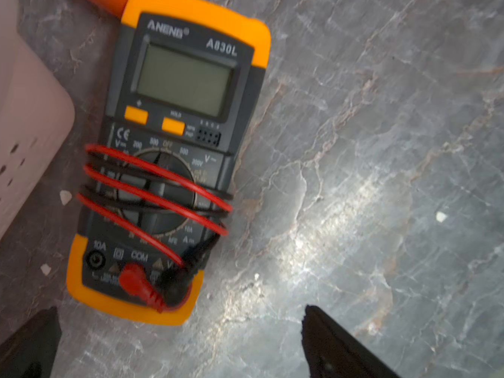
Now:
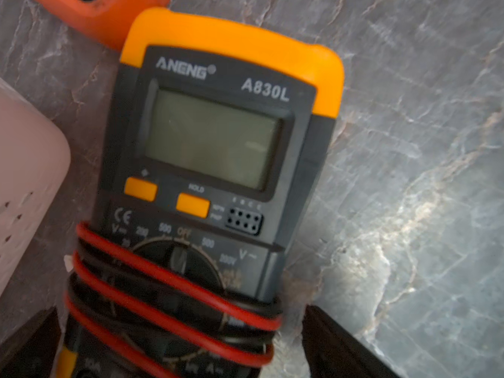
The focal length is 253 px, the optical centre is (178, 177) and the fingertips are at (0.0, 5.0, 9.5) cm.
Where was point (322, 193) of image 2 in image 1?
[264, 134]
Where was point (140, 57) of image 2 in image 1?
[136, 20]
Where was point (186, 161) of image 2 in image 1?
[167, 96]
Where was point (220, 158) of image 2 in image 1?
[191, 95]
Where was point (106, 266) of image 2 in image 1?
[114, 167]
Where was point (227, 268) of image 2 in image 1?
[197, 169]
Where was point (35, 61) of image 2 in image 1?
[36, 23]
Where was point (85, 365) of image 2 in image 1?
[94, 247]
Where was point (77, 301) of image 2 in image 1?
[91, 195]
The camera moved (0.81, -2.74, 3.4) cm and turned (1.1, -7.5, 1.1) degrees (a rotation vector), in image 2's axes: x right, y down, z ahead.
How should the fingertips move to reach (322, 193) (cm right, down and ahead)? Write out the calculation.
In image 1: (264, 134)
Lens distortion: small
Corrected for the turn = (264, 134) rotated by (-1.1, 7.5, -1.1) degrees = (302, 135)
Disparity in y = 135 − 193 = -58 px
Pixels from centre = 135 − 177 = -42 px
Depth = (focal length × move down − pixels from centre × move ahead) / disparity = (253 × (-2.74) − (-42) × 3.4) / (-58) = (-693.22 − (-142.8)) / (-58) = -550.42 / (-58) = 9.5 cm
Right of the camera = (x − centre x) × depth / focal length = (322 − 178) × 9.5 / 253 = 5.4 cm
Down from the camera = (y − centre y) × depth / focal length = (193 − 177) × 9.5 / 253 = 0.6 cm
From the fingertips = (right, down, depth) − fingertips = (5.4, 0.6, 9.5) − (0.0, 5.0, 9.5) = (5.4, -4.4, 0.0) cm
Would the fingertips close on that exact spot? no
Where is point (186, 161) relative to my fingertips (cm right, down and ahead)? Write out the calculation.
In image 1: (167, 96)
Lens distortion: small, but non-square pixels can throw off triangulation
Depth ≈ 8.0 cm
Right of the camera = (x − centre x) × depth / focal length = (186 − 178) × 8.0 / 253 = 0.3 cm
Down from the camera = (y − centre y) × depth / focal length = (161 − 177) × 8.0 / 253 = -0.5 cm
From the fingertips = (right, down, depth) − fingertips = (0.3, -0.5, 8.0) − (0.0, 5.0, 9.5) = (0.3, -5.5, -1.5) cm
Would the fingertips close on that exact spot? no
